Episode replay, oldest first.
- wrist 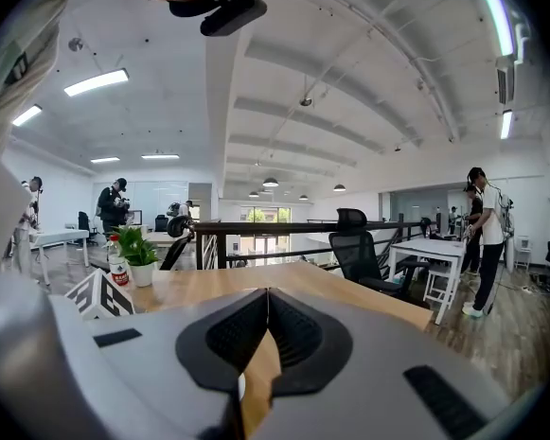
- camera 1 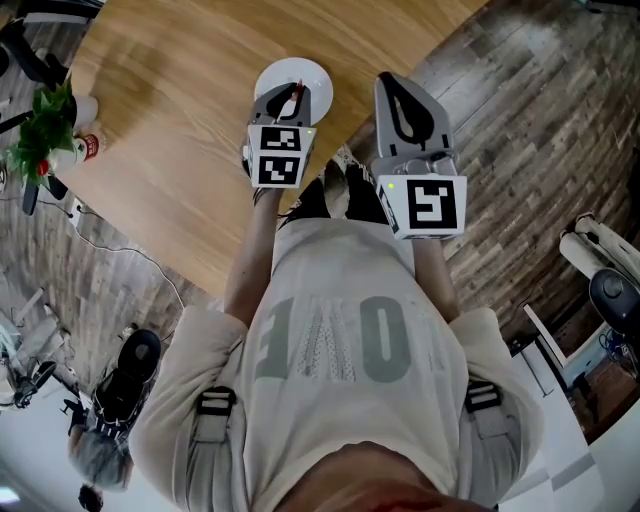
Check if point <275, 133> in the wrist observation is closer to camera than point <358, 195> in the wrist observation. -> Yes.
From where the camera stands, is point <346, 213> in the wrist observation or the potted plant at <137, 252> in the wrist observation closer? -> potted plant at <137, 252> in the wrist observation
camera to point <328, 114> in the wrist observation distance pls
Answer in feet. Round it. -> 10
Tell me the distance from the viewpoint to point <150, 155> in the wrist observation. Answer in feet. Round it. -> 10
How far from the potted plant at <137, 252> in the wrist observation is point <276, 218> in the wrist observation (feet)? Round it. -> 20
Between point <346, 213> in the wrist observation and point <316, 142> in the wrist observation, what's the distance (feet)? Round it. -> 14
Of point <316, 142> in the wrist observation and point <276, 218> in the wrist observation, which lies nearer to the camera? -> point <316, 142> in the wrist observation
